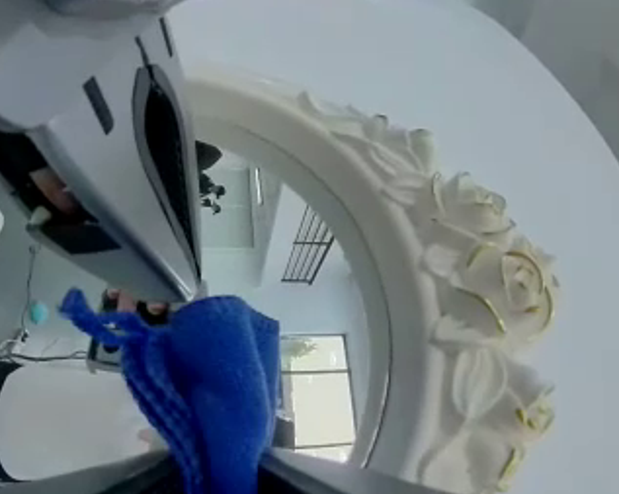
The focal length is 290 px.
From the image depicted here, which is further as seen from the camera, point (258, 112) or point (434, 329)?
point (258, 112)

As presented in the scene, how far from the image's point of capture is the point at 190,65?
0.244m

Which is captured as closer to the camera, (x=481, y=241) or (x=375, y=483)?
(x=375, y=483)

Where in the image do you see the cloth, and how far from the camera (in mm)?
(211, 453), 68 mm

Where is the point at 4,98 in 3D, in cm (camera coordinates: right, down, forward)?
(-4.5, -2.6, 2.9)

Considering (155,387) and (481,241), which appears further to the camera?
(481,241)

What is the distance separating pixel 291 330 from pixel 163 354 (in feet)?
23.207

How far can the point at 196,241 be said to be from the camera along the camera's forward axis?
0.120 meters

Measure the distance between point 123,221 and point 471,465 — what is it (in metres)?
0.144

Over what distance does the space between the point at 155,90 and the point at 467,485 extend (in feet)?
0.582

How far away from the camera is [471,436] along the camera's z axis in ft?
0.329

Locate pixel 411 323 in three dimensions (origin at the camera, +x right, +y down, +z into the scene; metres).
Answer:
(0.050, 0.036, 0.143)

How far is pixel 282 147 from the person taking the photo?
235mm

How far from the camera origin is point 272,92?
23.3cm

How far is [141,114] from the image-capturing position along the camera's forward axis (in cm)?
6.7

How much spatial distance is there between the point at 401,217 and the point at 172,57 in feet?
0.454

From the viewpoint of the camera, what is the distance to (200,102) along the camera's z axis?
0.243 m

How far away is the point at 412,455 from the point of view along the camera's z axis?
0.098 metres
